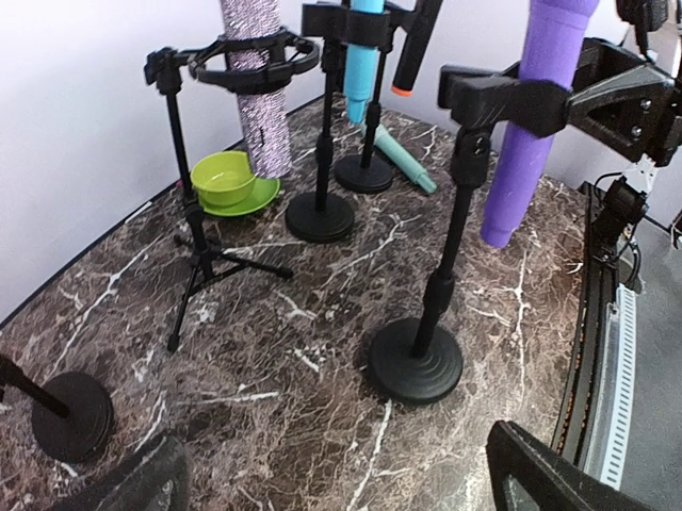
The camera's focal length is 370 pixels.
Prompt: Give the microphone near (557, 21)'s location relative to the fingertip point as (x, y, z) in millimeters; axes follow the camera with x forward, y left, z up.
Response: (47, -116, 178)

